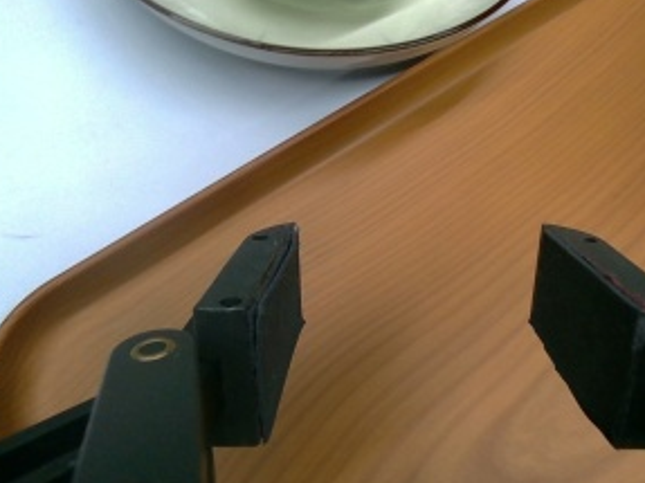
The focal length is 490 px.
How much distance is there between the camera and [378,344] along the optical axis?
0.184 metres

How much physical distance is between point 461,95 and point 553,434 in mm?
160

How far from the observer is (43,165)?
19.9 centimetres

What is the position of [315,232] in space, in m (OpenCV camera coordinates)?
(-0.002, -0.004, 0.202)

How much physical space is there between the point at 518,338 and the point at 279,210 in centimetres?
11.0

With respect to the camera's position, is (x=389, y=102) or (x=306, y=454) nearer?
(x=306, y=454)

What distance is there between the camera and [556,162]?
223 millimetres

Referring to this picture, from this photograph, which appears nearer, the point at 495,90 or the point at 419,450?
the point at 419,450

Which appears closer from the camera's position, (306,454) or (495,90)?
(306,454)

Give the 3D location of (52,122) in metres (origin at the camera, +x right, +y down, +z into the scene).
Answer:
(-0.108, -0.048, 0.207)

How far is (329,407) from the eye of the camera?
0.565 ft

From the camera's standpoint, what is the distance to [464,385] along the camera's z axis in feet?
0.593

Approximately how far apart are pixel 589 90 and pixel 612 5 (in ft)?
0.234

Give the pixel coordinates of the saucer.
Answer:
(344, 39)

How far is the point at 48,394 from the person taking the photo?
161 millimetres

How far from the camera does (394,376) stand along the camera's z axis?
18.0 centimetres

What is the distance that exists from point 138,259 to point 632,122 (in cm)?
23.9

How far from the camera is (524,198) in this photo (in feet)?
0.704
